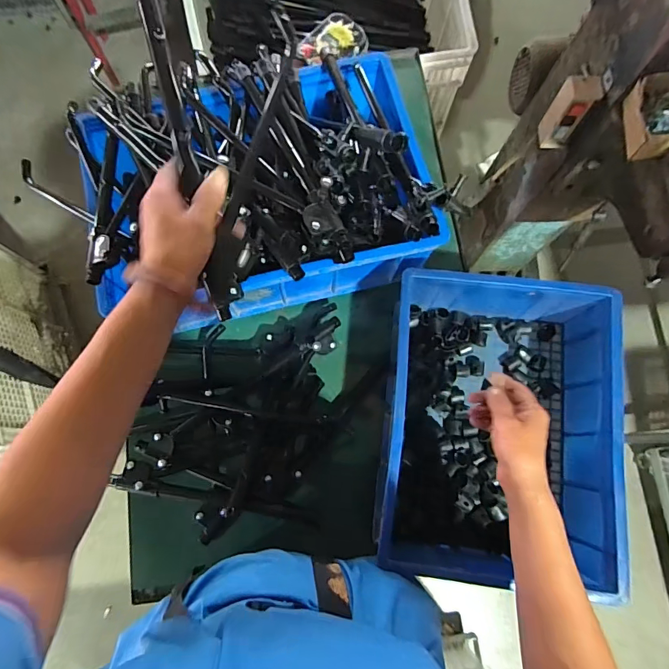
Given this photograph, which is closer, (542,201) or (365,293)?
(365,293)

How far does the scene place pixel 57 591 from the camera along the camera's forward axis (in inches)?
11.86

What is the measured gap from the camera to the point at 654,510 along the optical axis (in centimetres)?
136.8

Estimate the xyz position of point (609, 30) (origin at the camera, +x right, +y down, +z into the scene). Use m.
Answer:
(0.432, -0.477, 0.717)

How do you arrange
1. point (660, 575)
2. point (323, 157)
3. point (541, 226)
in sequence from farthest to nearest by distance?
1. point (660, 575)
2. point (541, 226)
3. point (323, 157)

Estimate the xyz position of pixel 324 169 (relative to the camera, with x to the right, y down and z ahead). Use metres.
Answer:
(-0.015, -0.217, 0.578)

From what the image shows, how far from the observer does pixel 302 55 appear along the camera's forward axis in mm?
835

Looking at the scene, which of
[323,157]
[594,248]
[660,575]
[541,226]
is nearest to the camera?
[323,157]

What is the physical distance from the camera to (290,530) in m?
0.66

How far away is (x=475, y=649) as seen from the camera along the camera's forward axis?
121.4 centimetres

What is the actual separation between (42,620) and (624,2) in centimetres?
102.3

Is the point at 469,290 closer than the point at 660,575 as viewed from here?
Yes

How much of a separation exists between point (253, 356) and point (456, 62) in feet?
3.07

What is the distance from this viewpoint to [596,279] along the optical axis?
167.8 centimetres

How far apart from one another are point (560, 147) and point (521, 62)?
36.1 centimetres

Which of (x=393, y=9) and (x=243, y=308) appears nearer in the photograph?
(x=243, y=308)

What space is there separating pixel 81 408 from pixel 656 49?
82.5 cm

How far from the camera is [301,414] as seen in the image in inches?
27.59

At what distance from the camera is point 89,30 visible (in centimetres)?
163.7

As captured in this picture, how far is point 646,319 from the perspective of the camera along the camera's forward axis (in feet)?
5.27

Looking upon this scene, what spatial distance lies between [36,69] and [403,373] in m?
2.15

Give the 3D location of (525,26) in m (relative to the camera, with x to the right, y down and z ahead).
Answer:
(0.768, -1.244, 1.829)

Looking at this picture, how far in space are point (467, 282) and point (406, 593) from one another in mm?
444
